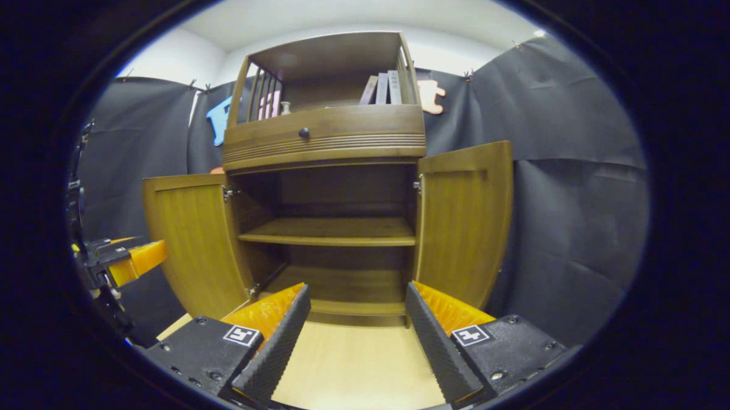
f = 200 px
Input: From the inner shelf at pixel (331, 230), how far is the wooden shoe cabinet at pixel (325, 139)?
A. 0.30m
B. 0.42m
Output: A
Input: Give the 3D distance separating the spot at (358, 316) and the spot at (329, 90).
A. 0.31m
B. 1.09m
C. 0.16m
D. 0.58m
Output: B
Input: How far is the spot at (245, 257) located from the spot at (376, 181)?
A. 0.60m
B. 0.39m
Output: A
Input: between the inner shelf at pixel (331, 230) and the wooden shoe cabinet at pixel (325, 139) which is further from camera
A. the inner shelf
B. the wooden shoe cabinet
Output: A
